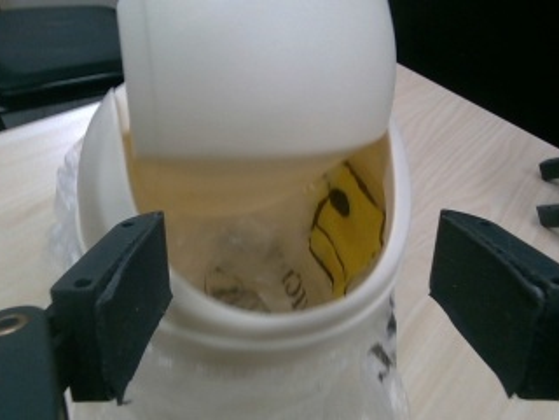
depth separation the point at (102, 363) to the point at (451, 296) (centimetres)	3
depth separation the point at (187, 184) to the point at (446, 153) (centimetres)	32
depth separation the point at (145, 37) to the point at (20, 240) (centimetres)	18
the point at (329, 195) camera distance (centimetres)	22
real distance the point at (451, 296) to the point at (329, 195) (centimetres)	13
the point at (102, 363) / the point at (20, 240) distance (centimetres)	28
